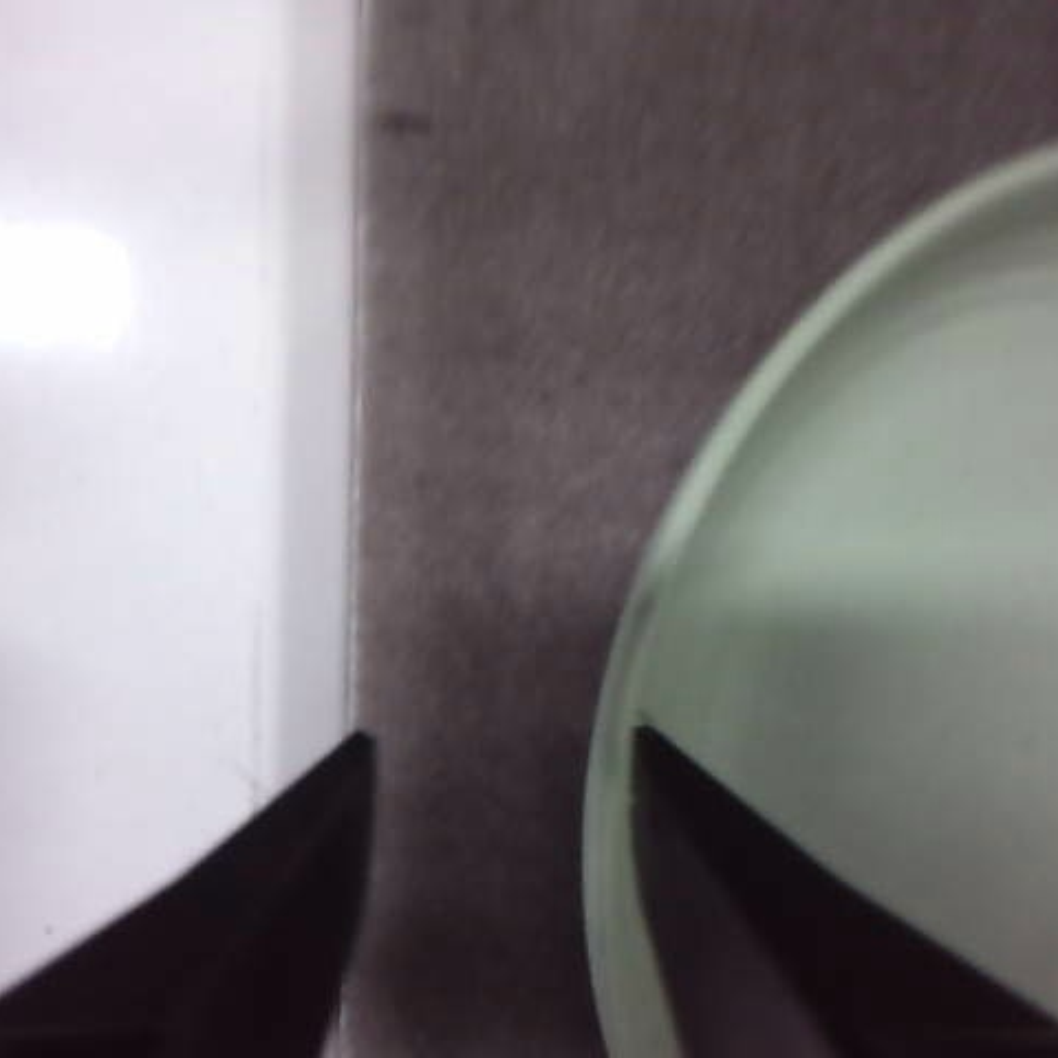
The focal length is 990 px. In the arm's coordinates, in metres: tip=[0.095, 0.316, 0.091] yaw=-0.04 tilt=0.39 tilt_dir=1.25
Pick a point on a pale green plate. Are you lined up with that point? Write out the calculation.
Pale green plate: at (907, 616)
Spot straight below the gripper: (460, 674)
Error right in the picture ≈ 0.090 m
Error up in the picture ≈ 0.013 m
Picture right, in the arm's axes = (cos(yaw), sin(yaw)) = (cos(-0.04), sin(-0.04)) = (0.999, -0.040)
Picture up, in the arm's axes = (-sin(yaw), cos(yaw)) = (0.040, 0.999)
Move = error right × picture right + error up × picture up = 0.090 × (0.999, -0.040) + 0.013 × (0.040, 0.999) = (0.090, 0.009) m
New position = tip + move = (0.095, 0.316) + (0.090, 0.009) = (0.185, 0.325) m
Distance to move = √(0.090² + 0.009²) = 0.090 m
Lined up (within 0.02 m)? 0.090 ≥ 0.02, so no
